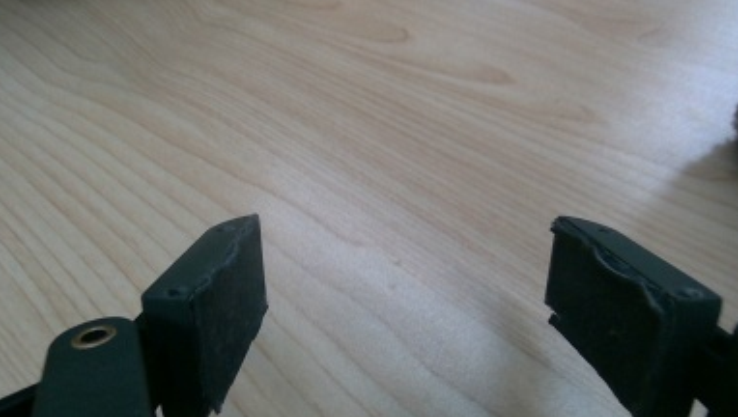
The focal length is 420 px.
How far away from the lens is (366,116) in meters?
0.16

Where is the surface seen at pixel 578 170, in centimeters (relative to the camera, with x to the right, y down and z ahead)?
(7.2, -1.3, 14.5)

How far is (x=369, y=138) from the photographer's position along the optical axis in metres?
0.16

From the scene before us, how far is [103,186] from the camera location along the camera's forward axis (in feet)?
0.51

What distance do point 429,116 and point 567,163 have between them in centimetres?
5.2

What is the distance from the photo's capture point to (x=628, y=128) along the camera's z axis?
153mm

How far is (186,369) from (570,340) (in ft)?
0.27

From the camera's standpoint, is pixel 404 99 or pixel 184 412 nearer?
pixel 184 412

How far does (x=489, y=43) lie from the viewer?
0.600 feet

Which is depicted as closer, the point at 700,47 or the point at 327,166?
the point at 327,166

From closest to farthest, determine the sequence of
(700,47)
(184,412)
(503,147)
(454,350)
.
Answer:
(184,412), (454,350), (503,147), (700,47)

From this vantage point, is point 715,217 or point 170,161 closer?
point 715,217

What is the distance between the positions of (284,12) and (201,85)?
58 mm

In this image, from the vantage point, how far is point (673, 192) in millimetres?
138

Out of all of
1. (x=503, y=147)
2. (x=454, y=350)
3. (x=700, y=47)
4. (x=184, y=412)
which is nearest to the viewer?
(x=184, y=412)

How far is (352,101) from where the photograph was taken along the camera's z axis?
169 millimetres

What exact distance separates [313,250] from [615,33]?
160 mm

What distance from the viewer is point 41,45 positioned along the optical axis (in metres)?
0.20

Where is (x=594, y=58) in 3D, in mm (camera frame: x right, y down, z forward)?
(93, -62, 174)

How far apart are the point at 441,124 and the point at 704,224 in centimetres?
9.1

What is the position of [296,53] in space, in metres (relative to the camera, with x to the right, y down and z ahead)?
(-0.032, -0.069, 0.187)

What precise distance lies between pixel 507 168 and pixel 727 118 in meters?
0.09

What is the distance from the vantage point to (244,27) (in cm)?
20.0
